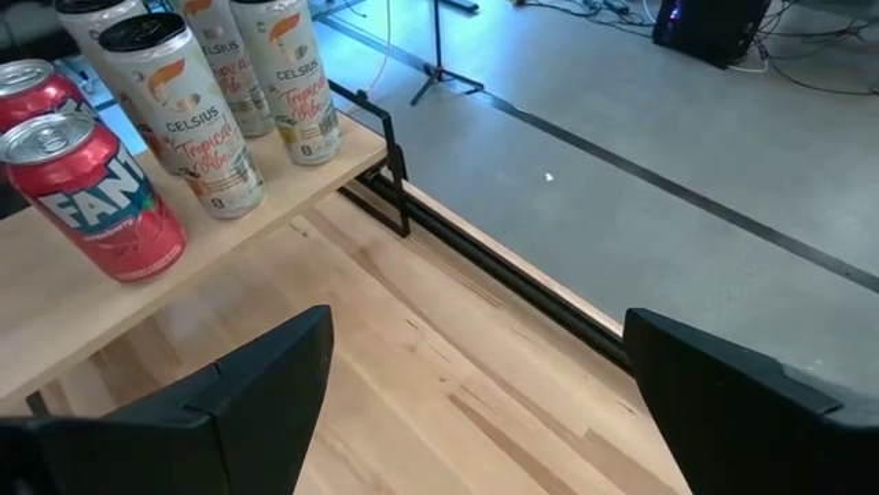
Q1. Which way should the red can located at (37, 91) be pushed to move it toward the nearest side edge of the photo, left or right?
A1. left

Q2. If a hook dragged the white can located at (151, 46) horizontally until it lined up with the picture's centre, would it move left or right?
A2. right

